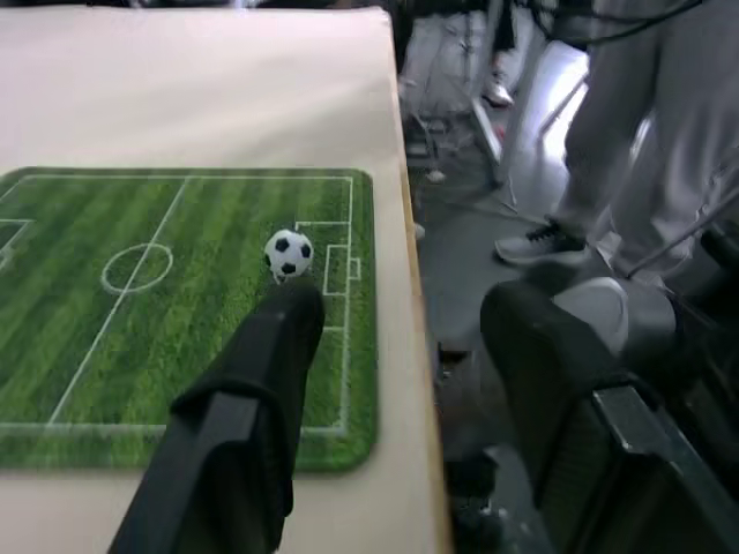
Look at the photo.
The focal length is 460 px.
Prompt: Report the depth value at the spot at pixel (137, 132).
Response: 13.6 inches

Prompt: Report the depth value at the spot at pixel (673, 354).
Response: 12.3 inches

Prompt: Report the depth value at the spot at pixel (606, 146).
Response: 38.3 inches

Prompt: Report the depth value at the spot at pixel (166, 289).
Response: 8.3 inches

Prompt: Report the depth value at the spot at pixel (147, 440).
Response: 6.0 inches

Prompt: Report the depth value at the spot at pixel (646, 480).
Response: 2.6 inches

